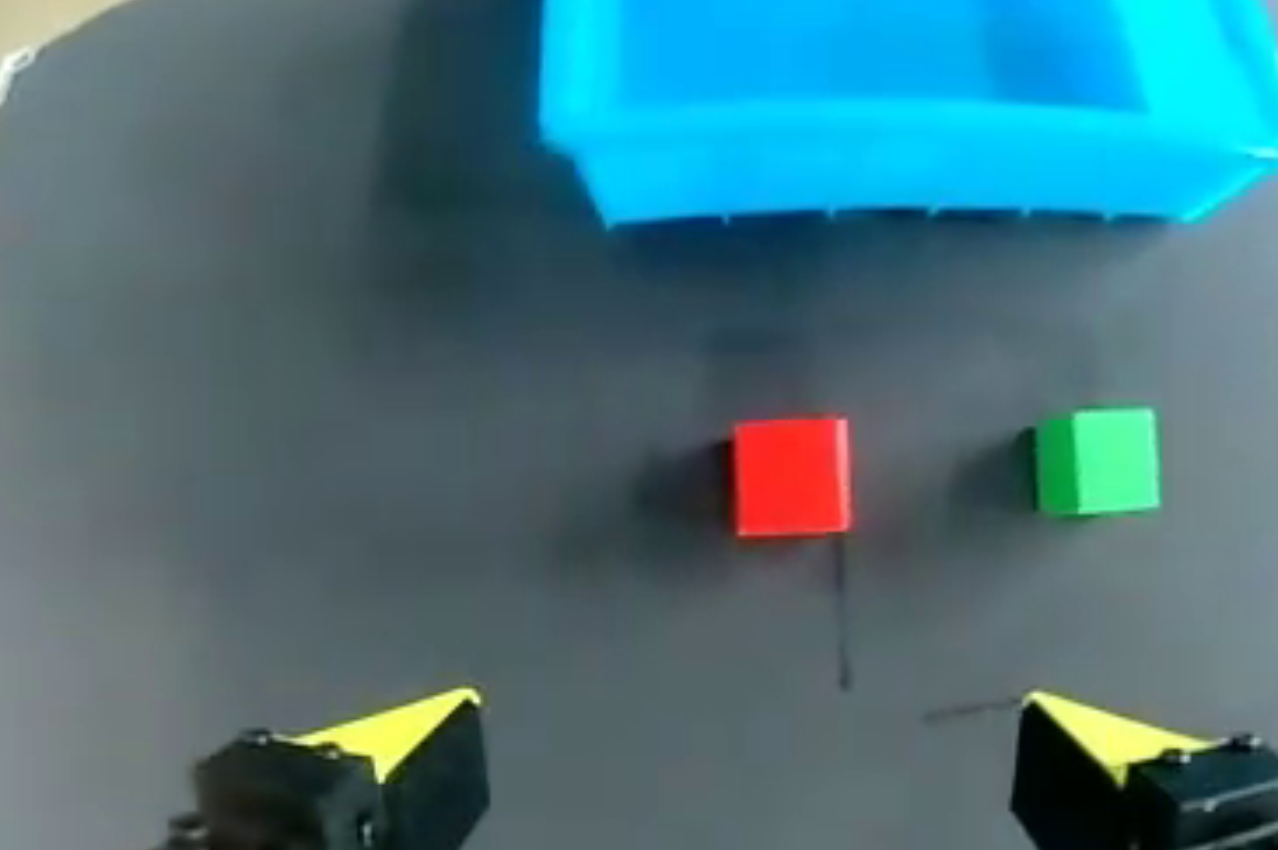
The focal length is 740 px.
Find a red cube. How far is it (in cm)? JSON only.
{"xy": [793, 473], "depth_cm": 19.5}
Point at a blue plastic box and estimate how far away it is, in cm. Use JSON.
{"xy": [887, 159], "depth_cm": 19.1}
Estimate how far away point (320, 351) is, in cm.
22.6
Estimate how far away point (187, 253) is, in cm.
23.1
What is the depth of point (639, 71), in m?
0.23
